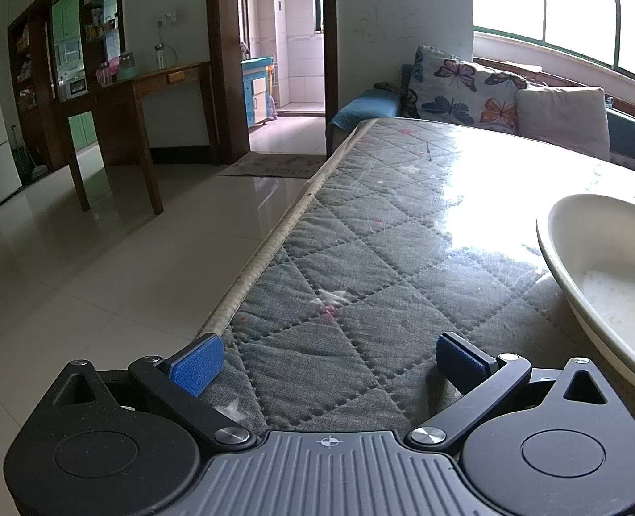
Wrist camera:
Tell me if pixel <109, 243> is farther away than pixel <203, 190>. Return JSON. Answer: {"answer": false}
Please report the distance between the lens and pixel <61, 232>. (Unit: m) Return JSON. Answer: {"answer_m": 1.67}
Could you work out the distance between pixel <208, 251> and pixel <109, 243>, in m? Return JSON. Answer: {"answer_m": 0.64}
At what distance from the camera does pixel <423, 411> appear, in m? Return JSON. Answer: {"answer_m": 0.13}
